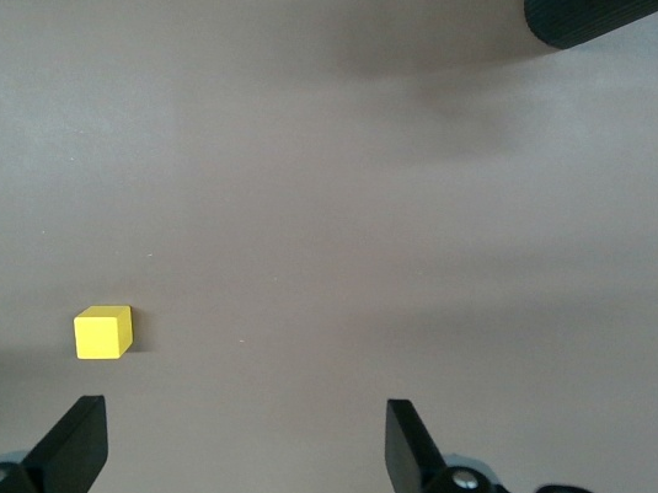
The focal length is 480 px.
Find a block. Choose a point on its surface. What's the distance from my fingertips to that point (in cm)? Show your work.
Where the fingertips would meet: pixel (250, 411), depth ≈ 16.4 cm
Block: pixel (102, 327), depth ≈ 52.9 cm
Ahead = object depth − fingertip depth = 52.9 − 16.4 = 36.5 cm
Right of the fingertips ≈ -18.9 cm
Down from the fingertips ≈ 4.0 cm
Distance = √(ahead² + right² + down²) = √(36.5² + (-18.9)² + 4.0²) = 41.3 cm
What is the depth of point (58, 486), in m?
0.119
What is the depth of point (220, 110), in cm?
54.6
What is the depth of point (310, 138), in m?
0.549
